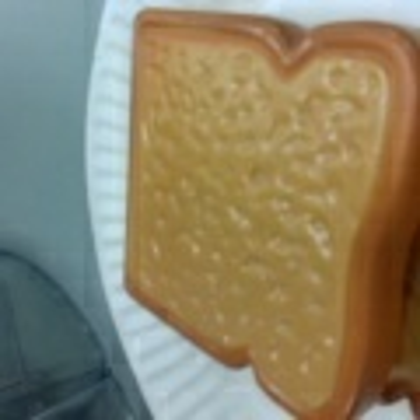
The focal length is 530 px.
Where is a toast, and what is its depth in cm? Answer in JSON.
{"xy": [264, 218], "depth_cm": 11.5}
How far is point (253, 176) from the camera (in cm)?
11.5
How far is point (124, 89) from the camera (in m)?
0.181
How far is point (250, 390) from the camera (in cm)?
18.0
